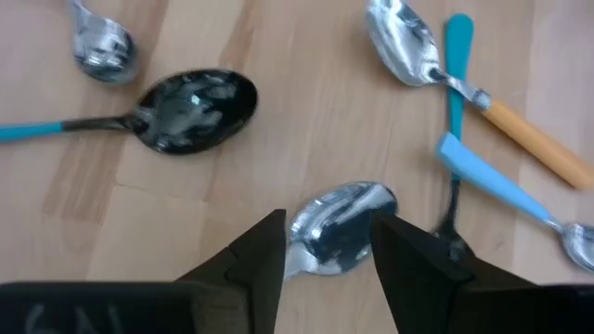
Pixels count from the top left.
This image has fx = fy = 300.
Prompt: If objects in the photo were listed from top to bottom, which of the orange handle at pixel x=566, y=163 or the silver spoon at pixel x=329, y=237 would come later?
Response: the silver spoon

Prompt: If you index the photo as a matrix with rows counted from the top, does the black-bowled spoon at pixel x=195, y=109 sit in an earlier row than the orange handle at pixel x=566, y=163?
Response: yes

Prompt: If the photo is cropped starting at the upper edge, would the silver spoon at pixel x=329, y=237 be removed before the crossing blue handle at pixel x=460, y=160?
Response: no

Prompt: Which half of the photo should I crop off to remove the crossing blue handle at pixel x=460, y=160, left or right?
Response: right

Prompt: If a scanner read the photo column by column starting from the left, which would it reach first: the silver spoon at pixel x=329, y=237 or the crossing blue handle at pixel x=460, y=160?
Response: the silver spoon

